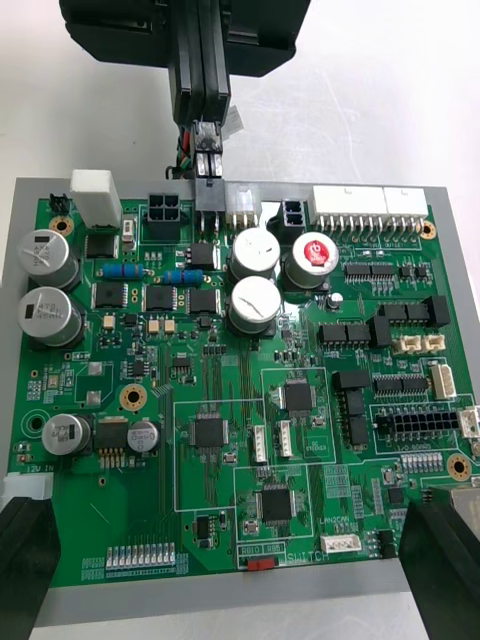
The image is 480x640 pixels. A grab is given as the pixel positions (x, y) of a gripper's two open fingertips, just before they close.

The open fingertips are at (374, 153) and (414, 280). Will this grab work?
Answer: Yes

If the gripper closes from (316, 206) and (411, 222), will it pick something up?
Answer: No

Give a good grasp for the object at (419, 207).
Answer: [[359, 173], [371, 259]]

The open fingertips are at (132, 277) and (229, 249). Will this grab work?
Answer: No

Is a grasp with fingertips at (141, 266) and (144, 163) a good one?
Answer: No

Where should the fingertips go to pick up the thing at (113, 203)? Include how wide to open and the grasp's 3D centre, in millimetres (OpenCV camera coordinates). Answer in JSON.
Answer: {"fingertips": [[53, 230], [150, 201]], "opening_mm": 39, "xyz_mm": [-52, -42, 154]}

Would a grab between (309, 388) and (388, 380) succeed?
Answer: Yes

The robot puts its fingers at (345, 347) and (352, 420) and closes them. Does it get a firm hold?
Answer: No

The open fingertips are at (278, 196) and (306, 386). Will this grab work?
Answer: No

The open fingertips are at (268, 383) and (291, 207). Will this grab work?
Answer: No

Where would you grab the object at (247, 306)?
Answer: [[179, 330], [357, 236]]

